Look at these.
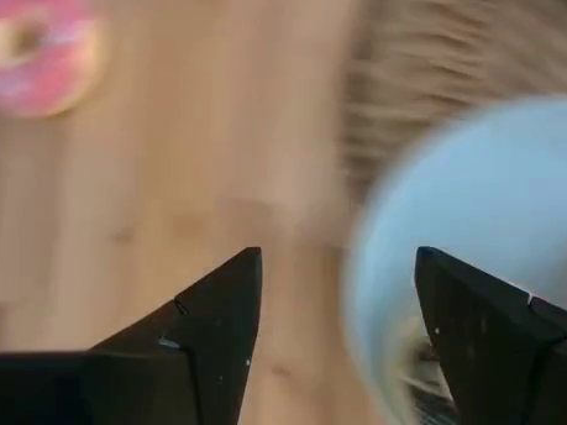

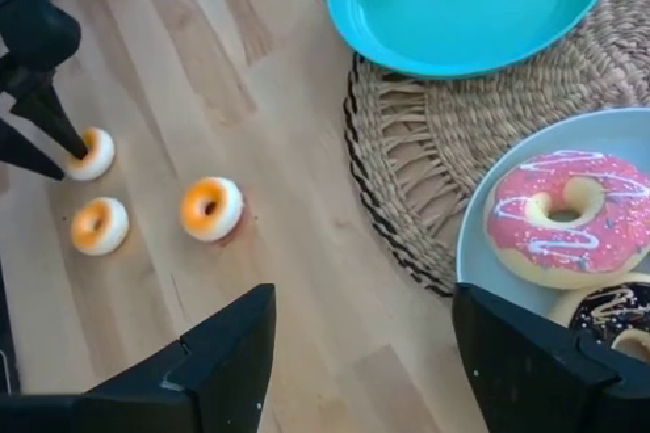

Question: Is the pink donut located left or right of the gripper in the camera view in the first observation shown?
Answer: left

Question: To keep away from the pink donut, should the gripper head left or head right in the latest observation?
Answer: left

